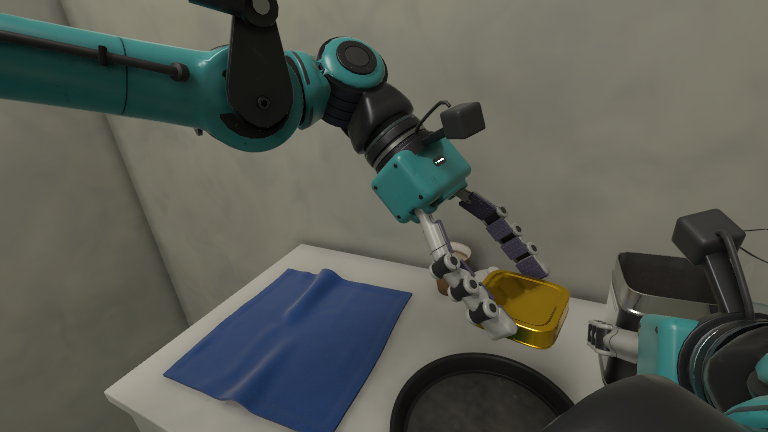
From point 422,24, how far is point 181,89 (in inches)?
16.54

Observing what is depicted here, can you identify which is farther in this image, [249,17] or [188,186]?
[188,186]

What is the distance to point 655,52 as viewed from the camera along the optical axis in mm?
451

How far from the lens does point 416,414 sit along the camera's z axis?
451 mm

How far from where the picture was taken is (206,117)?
27.0cm

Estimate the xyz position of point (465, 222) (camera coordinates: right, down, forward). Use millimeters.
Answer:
(150, 12, 668)

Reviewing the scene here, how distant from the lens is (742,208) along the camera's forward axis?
476mm

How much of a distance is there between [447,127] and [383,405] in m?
0.370

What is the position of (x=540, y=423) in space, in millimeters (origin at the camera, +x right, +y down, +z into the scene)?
(184, 244, 427)

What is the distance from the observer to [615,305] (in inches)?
13.10

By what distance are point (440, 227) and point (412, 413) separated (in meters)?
0.278

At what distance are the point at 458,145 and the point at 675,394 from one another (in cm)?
55.8

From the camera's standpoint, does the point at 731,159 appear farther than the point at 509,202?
No

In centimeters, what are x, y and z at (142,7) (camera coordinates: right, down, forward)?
(-54.0, -46.6, 81.2)

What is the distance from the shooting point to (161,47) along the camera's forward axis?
9.92 inches

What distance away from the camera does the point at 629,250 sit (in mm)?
560

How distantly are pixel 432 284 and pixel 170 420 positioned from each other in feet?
1.492

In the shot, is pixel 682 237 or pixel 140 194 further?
pixel 140 194

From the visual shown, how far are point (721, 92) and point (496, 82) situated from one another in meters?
0.267

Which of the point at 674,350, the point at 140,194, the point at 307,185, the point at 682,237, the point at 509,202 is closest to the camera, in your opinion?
the point at 674,350

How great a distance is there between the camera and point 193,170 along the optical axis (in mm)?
973

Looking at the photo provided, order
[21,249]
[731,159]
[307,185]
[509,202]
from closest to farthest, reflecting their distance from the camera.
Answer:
[731,159], [509,202], [307,185], [21,249]

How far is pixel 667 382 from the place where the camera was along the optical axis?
3.49 inches
